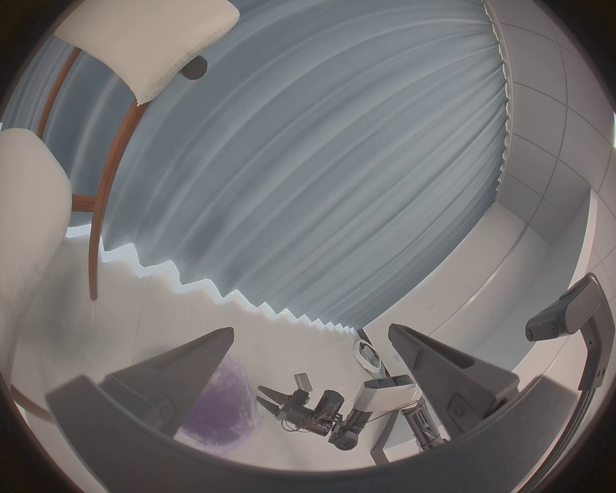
Q: Tell me the distance from the camera to the spot at pixel (364, 282). Report lengths in centimetres. Just the number.
A: 124.5
Q: Between the spot at pixel (231, 377) and the spot at pixel (213, 160), which is nearer the lens?
A: spot at pixel (231, 377)
Q: Give an estimate of the distance between the spot at pixel (231, 377) and the spot at pixel (213, 160). Report lengths in centimetres. Just the number.
A: 59.9
